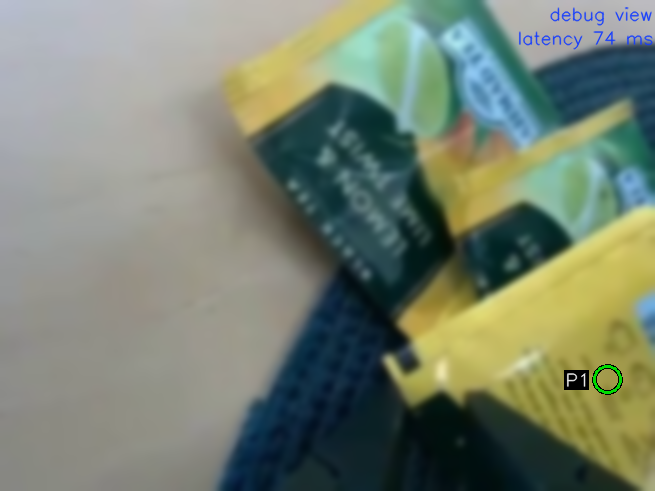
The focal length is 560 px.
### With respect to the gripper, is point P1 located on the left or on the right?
right

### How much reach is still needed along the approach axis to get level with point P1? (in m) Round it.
0.01 m

